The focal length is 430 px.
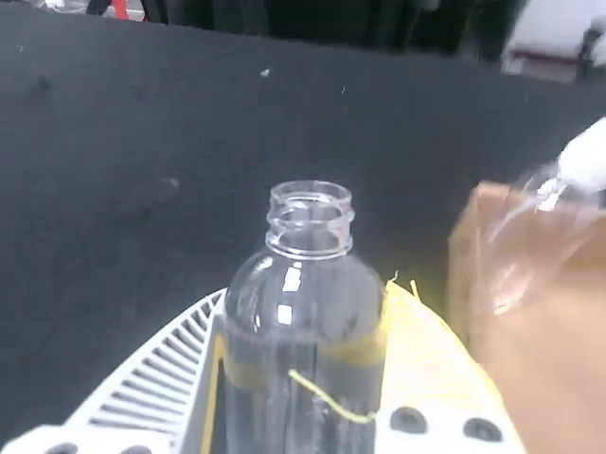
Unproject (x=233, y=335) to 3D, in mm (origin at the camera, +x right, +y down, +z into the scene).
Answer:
(-14, 28, 106)

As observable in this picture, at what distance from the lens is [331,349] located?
0.099 metres

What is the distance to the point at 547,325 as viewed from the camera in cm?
26.2

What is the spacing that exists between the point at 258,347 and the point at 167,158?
10.29 inches

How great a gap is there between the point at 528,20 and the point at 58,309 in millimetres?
1843

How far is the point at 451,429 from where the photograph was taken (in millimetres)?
73

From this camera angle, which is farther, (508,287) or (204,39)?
(204,39)

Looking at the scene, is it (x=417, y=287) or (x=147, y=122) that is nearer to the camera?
(x=417, y=287)

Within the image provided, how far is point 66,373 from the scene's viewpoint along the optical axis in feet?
0.752

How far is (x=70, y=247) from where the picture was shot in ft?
0.907

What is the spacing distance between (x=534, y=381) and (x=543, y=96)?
0.888 ft

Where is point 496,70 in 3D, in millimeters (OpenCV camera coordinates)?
(197, -144, 415)

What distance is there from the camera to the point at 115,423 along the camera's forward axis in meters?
0.078

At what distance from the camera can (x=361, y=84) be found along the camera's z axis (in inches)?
15.69

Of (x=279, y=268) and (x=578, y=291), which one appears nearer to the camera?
(x=279, y=268)

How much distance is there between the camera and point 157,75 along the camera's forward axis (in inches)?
15.85

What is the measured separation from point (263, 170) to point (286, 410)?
24.1 cm
